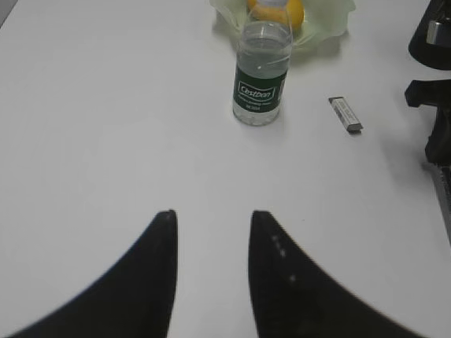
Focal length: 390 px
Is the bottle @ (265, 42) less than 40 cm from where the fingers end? Yes.
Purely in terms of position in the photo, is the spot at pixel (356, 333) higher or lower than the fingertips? Lower.
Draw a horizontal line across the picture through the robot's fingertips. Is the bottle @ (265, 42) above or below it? Above.
